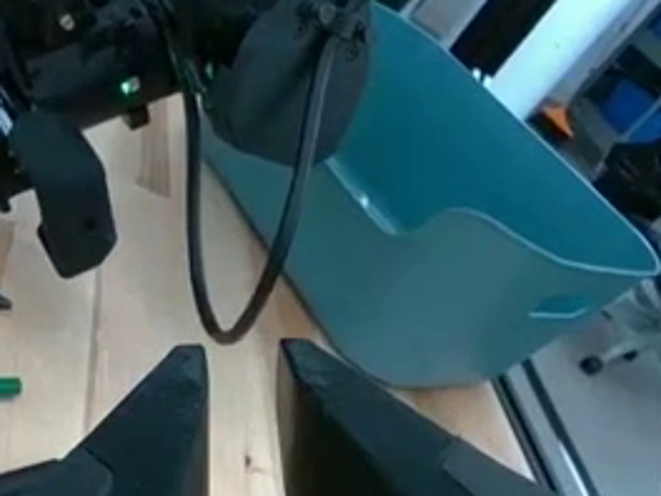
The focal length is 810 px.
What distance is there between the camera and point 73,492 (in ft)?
0.205

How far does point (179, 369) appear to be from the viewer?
0.093 meters

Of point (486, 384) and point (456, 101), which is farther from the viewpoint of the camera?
point (456, 101)

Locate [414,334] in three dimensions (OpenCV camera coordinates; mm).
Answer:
(41, 45, 438)

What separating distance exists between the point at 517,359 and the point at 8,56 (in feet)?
1.096

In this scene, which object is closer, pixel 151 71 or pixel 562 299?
pixel 151 71

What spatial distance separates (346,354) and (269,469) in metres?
0.109

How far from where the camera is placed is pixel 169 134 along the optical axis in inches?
21.16

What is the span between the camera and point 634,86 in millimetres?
5324

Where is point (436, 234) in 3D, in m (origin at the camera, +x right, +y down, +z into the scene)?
(0.048, -0.007, 0.404)

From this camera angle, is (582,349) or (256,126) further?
(582,349)

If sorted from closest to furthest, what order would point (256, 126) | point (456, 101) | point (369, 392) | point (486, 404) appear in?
point (369, 392) → point (256, 126) → point (486, 404) → point (456, 101)

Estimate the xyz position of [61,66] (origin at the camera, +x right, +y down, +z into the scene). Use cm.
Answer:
(-10.5, -7.1, 30.3)

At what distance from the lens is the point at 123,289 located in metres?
0.388

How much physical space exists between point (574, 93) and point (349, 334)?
17.370 ft

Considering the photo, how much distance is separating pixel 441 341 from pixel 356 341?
0.144 feet

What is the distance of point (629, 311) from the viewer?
3429 mm

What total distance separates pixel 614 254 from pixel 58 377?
1.145ft

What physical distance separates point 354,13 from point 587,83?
543.3cm

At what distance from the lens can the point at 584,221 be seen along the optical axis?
54.9 cm

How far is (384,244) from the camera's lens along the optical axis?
425mm

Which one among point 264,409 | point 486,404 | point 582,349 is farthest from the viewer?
point 582,349

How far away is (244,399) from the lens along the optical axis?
0.384 m
